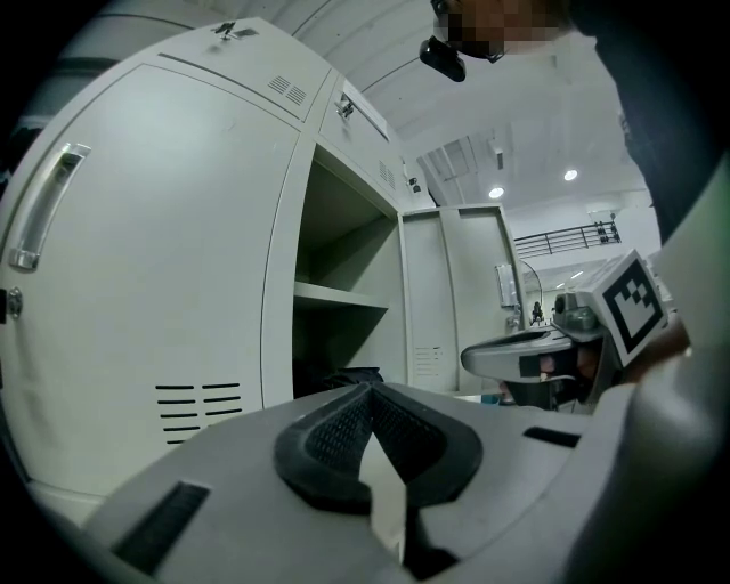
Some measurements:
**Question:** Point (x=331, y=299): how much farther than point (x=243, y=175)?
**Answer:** Roughly 5.6 inches

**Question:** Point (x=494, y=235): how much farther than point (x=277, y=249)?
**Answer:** Roughly 6.7 inches

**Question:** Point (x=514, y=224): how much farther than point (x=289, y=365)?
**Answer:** Roughly 161.2 inches

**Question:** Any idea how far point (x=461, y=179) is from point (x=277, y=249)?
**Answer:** Roughly 235.3 inches

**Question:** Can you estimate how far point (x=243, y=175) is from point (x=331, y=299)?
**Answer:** Roughly 8.0 inches

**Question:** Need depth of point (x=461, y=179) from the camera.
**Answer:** Roughly 164.8 inches

